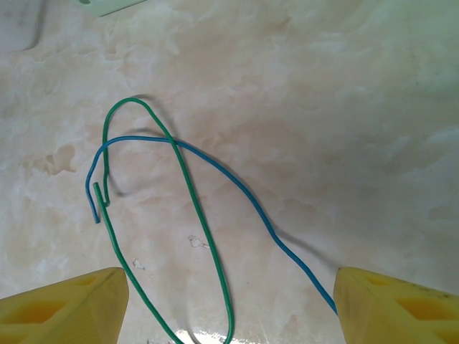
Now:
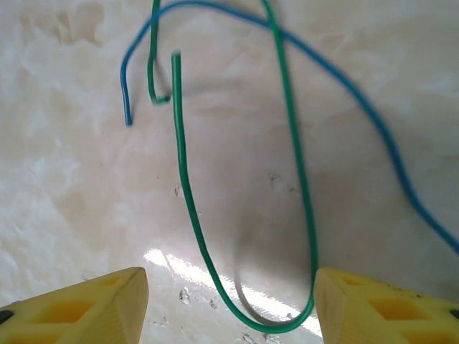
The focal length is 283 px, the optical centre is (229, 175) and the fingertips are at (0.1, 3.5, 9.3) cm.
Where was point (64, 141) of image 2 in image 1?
[57, 244]
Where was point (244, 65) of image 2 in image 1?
[161, 167]
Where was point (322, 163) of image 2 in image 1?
[217, 221]
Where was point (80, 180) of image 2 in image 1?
[71, 271]
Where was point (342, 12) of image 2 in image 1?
[210, 123]
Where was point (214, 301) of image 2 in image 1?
[170, 342]
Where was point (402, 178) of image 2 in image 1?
[265, 221]
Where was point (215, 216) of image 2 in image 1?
[162, 275]
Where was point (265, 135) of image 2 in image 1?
[181, 210]
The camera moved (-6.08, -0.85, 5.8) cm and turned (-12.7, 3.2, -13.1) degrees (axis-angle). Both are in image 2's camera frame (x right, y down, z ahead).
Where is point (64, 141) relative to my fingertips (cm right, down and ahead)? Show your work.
Match in image 1: (57, 244)
Lens distortion: small
Without the rotation = (57, 244) rotated by (12.7, -3.2, 13.1) degrees = (33, 139)
Disparity in x = 33 − 64 = -31 px
Pixels from centre = 33 − 229 = -196 px
Depth = (focal length × move right − pixels from centre × move ahead) ÷ disparity = (283 × (-6.08) − (-196) × 5.8) ÷ (-31) = (-1720.64 − (-1136.8)) ÷ (-31) = -583.84 ÷ (-31) = 18.8 cm
Right of the camera = (x − centre x) × depth ÷ focal length = (64 − 229) × 18.8 ÷ 283 = -11.0 cm
Down from the camera = (y − centre y) × depth ÷ focal length = (141 − 175) × 18.8 ÷ 283 = -2.3 cm
From the fingertips = (right, down, depth) − fingertips = (-11.0, -2.3, 18.8) − (0.1, 3.5, 9.3) = (-11.1, -5.8, 9.5) cm
Between the fingers? no
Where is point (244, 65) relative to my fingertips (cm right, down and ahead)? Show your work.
Match in image 1: (161, 167)
Lens distortion: small
Without the rotation = (161, 167) rotated by (12.7, -3.2, 13.1) degrees = (152, 84)
Disparity in x = 152 − 244 = -92 px
Pixels from centre = 152 − 229 = -77 px
Depth = (focal length × move right − pixels from centre × move ahead) ÷ disparity = (283 × (-6.08) − (-77) × 5.8) ÷ (-92) = (-1720.64 − (-446.6)) ÷ (-92) = -1274.04 ÷ (-92) = 13.8 cm
Right of the camera = (x − centre x) × depth ÷ focal length = (244 − 229) × 13.8 ÷ 283 = 0.7 cm
Down from the camera = (y − centre y) × depth ÷ focal length = (65 − 175) × 13.8 ÷ 283 = -5.4 cm
From the fingertips = (right, down, depth) − fingertips = (0.7, -5.4, 13.8) − (0.1, 3.5, 9.3) = (0.6, -8.9, 4.5) cm
Between the fingers? no
